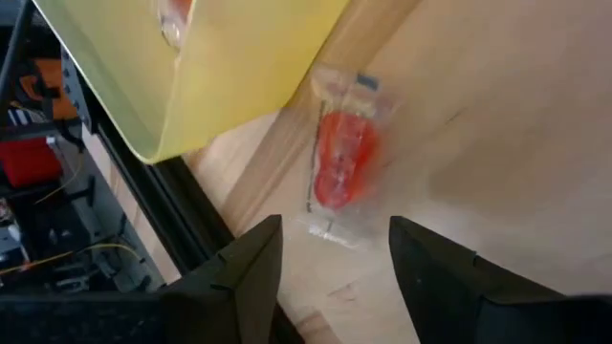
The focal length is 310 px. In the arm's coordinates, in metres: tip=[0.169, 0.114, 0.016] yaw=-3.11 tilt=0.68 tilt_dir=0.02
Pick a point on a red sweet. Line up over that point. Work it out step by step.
Red sweet: at (341, 172)
Going straight down, the gripper lands at: (378, 201)
Offset right in the picture ≈ -0.014 m
Offset up in the picture ≈ 0.011 m
Picture right, in the arm's axes = (cos(yaw), sin(yaw)) = (cos(-3.11), sin(-3.11)) = (-1.000, -0.032)
Picture up, in the arm's axes = (-sin(yaw), cos(yaw)) = (0.032, -1.000)
Move = offset right × picture right + offset up × picture up = -0.014 × (-1.000, -0.032) + 0.011 × (0.032, -1.000) = (0.014, -0.011) m
New position = tip + move = (0.169, 0.114) + (0.014, -0.011) = (0.183, 0.103) m
Length of the move = √(0.014² + (-0.011)²) = 0.018 m
Lined up before the move (within 0.02 m)? 0.018 < 0.02, so yes
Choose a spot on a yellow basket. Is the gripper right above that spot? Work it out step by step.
Yellow basket: at (225, 66)
Going straight down, the gripper lands at: (378, 201)
Offset right in the picture ≈ -0.028 m
Offset up in the picture ≈ 0.055 m
Picture right, in the arm's axes = (cos(yaw), sin(yaw)) = (cos(-3.11), sin(-3.11)) = (-1.000, -0.032)
Picture up, in the arm's axes = (-sin(yaw), cos(yaw)) = (0.032, -1.000)
Move = offset right × picture right + offset up × picture up = -0.028 × (-1.000, -0.032) + 0.055 × (0.032, -1.000) = (0.030, -0.054) m
New position = tip + move = (0.169, 0.114) + (0.030, -0.054) = (0.199, 0.060) m
Length of the move = √(0.030² + (-0.054)²) = 0.062 m
Lined up (within 0.02 m)? 0.062 ≥ 0.02, so no
